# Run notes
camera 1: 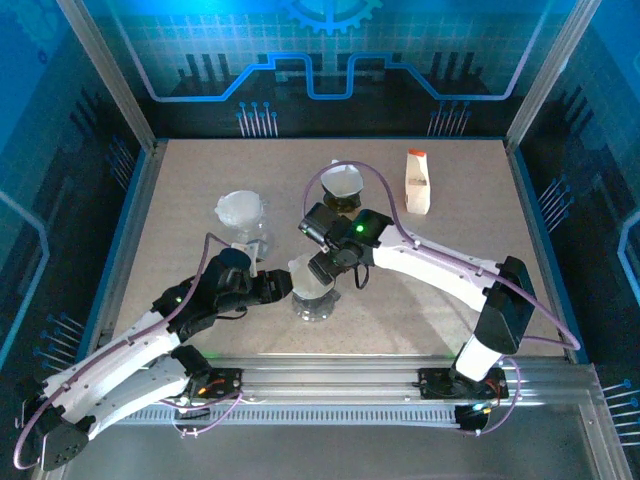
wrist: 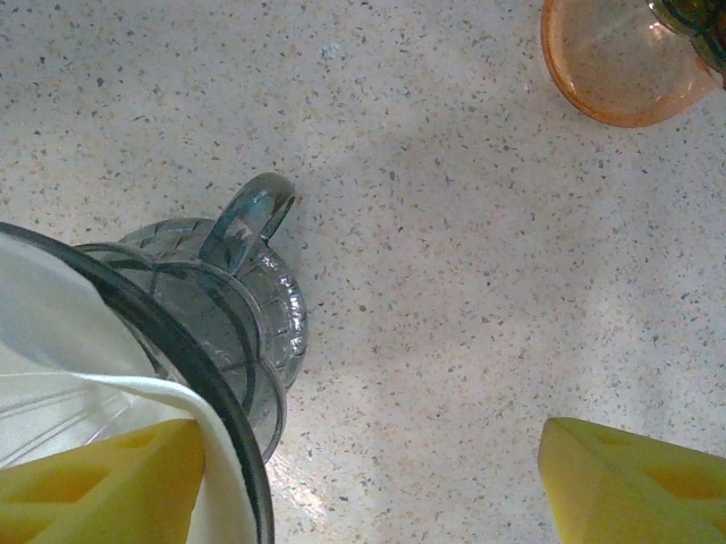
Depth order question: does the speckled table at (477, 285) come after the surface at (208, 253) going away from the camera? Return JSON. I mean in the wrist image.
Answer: {"result": true}
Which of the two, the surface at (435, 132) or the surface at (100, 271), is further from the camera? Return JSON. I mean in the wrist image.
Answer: {"result": "surface at (435, 132)"}
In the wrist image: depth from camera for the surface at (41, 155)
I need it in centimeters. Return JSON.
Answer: {"result_cm": 22.1}
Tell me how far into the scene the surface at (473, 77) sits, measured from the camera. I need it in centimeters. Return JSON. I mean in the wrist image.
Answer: {"result_cm": 24.4}
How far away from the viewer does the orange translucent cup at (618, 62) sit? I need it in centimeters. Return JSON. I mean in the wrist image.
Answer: {"result_cm": 25.2}
